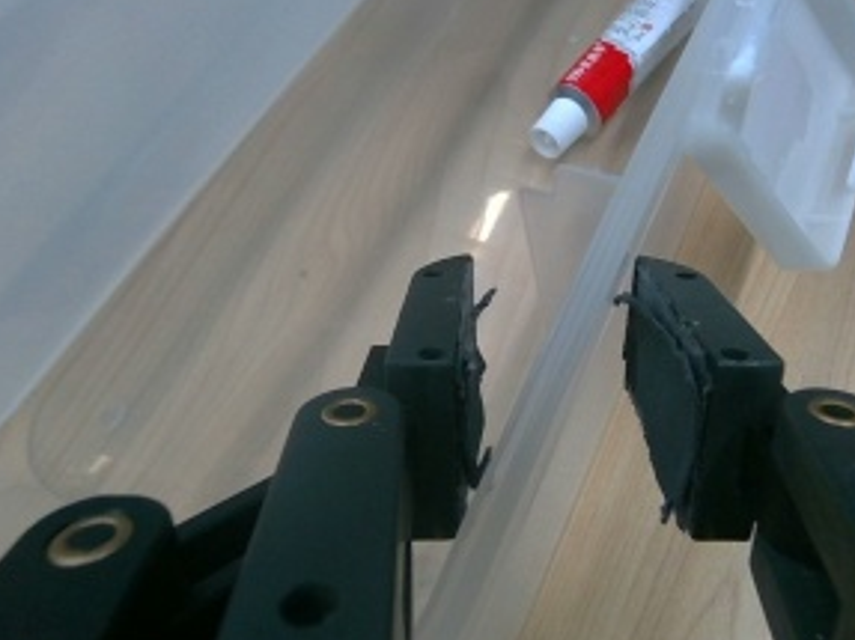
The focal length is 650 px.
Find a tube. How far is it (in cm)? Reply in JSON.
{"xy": [647, 31], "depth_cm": 23.3}
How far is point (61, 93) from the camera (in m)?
0.288
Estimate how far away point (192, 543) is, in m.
0.063
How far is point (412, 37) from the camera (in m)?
0.276
